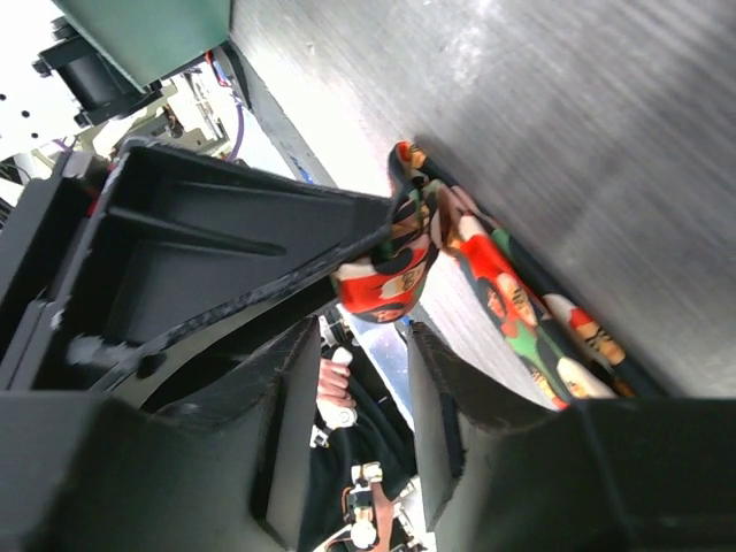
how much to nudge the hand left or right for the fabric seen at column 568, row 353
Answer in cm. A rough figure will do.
6 right
